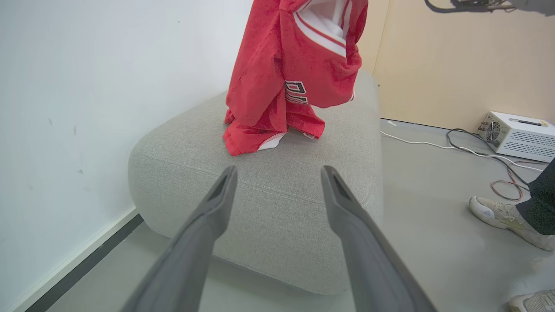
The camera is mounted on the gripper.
(1) How far from the camera would you say point (393, 66) is? Answer in centimeters.
Solution: Measured from the camera, point (393, 66) is 125.2 cm away.
(2) How far from the camera would you say point (483, 43) is? Answer in centimeters.
Solution: Measured from the camera, point (483, 43) is 104.1 cm away.
(3) How far from the camera would you say point (56, 273) is? Answer in centimeters.
Solution: Measured from the camera, point (56, 273) is 44.0 cm away.
